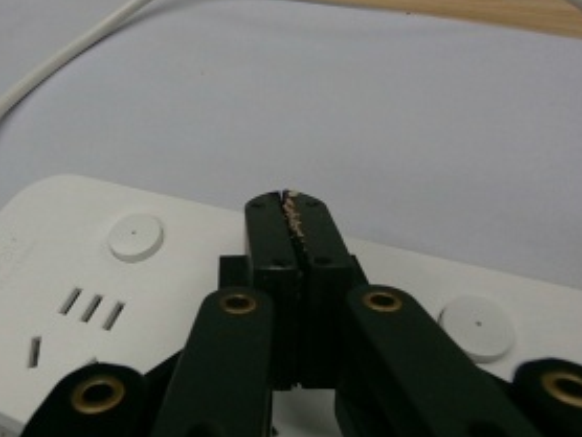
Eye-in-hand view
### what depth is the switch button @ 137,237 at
11.7 centimetres

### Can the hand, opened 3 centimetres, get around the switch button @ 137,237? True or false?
true

